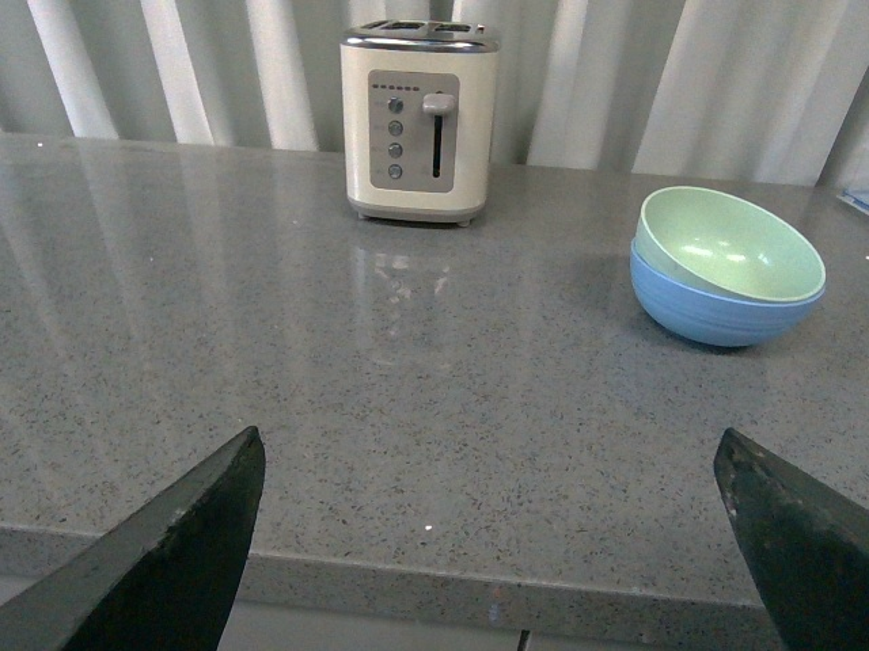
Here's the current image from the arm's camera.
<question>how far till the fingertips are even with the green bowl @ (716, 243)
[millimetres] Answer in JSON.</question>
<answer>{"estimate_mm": 350}</answer>
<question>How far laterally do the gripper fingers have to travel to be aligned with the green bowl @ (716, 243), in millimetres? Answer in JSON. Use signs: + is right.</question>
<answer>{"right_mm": 227}</answer>
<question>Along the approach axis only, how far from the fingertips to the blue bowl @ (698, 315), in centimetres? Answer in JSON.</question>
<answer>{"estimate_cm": 24.9}</answer>
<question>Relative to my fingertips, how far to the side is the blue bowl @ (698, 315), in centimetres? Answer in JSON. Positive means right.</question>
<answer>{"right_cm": 17.3}</answer>
